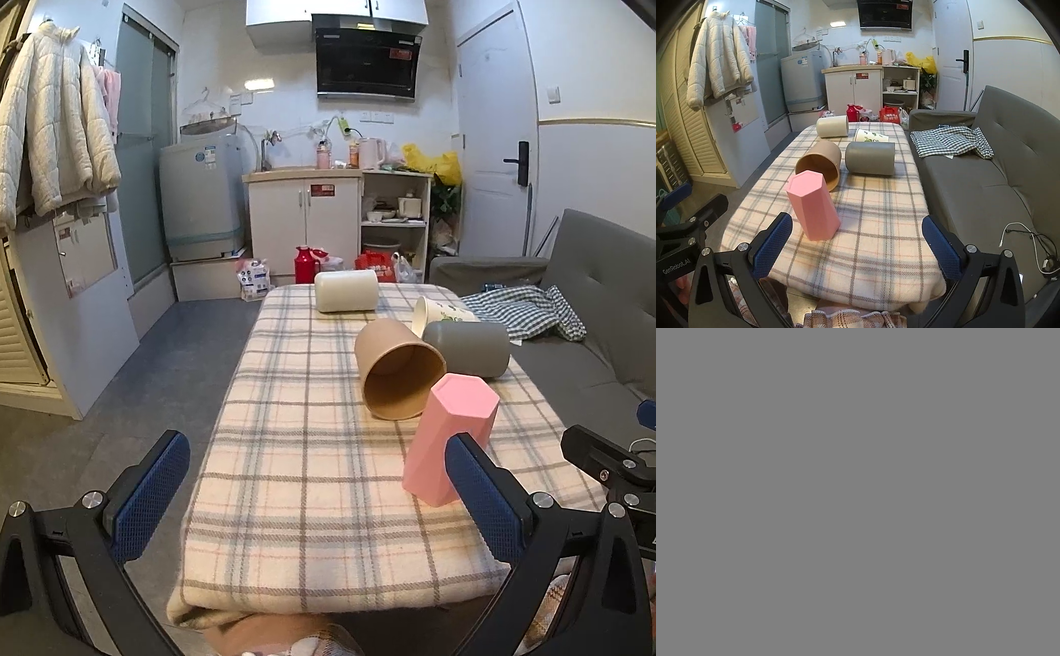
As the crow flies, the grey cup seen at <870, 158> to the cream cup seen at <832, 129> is 0.236 m.
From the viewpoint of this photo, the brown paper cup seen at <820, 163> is 0.366 m away.
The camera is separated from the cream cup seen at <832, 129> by 0.491 m.
